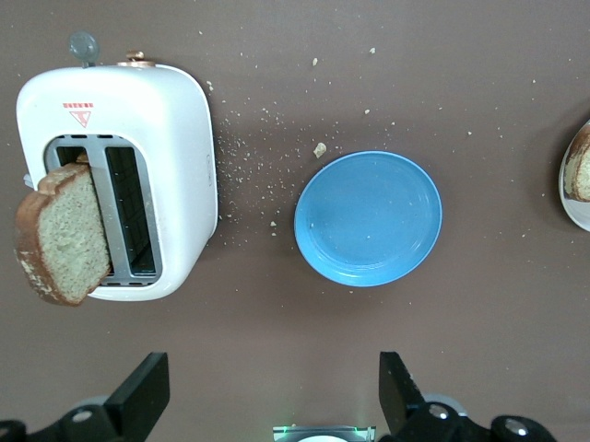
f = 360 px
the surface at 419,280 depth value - 545 millimetres
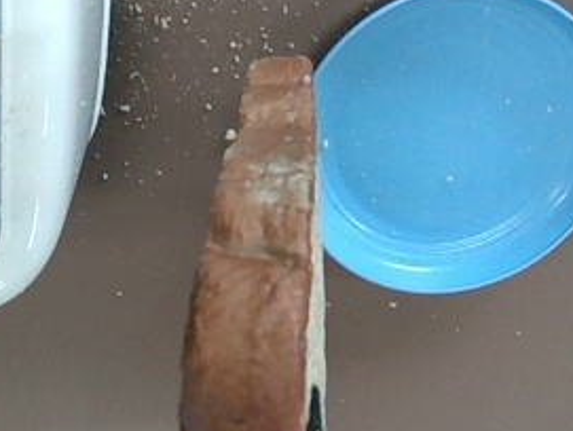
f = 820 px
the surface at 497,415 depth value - 611 millimetres
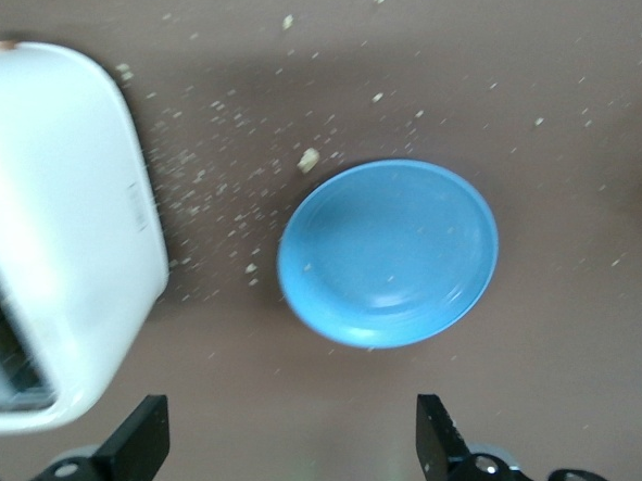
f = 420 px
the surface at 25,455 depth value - 545 millimetres
